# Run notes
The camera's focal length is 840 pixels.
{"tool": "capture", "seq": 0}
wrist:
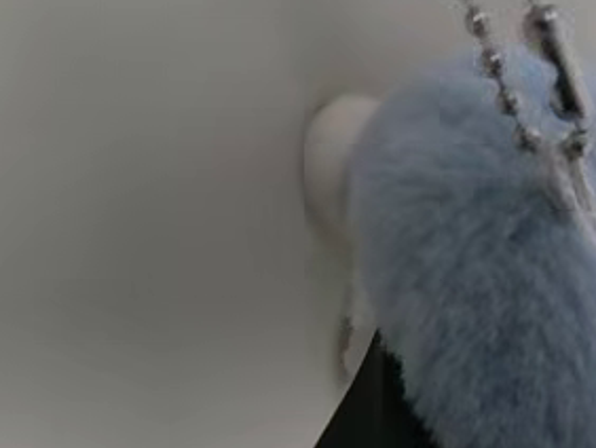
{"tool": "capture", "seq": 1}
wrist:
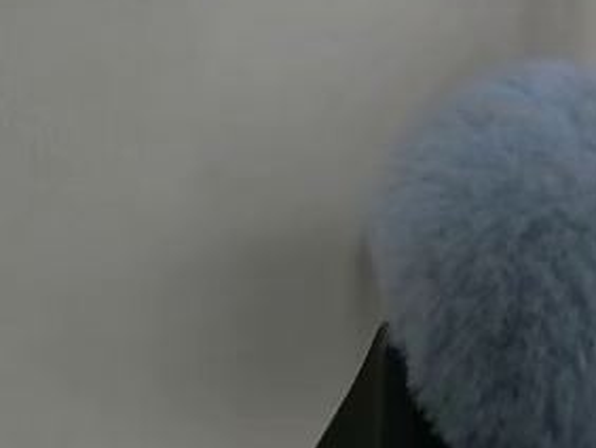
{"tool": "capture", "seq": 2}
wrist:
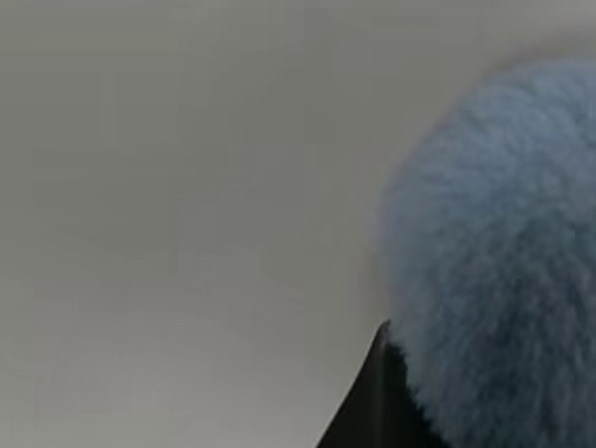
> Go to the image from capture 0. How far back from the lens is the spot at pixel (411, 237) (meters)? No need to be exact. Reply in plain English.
The spot at pixel (411, 237) appears at a camera distance of 0.07 metres.
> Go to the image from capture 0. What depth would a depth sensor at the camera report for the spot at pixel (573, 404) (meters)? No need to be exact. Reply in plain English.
The distance between the lens and the spot at pixel (573, 404) is 0.06 metres.
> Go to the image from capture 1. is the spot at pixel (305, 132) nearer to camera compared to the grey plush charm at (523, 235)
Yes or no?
No.
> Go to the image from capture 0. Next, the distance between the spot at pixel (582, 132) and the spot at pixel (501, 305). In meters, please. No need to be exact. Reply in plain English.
Measured in 3D, the distance from the spot at pixel (582, 132) to the spot at pixel (501, 305) is 0.02 metres.
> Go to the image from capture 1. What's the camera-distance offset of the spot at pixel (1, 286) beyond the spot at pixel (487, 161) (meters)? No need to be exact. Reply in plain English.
Behind the spot at pixel (487, 161), at a greater camera distance, sits the spot at pixel (1, 286), by 0.02 metres.
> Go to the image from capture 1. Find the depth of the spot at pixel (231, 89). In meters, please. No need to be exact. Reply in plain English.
The spot at pixel (231, 89) has a depth from the camera of 0.09 metres.
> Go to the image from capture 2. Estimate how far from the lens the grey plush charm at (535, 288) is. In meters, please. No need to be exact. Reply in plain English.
From the lens, the grey plush charm at (535, 288) is about 0.07 metres away.
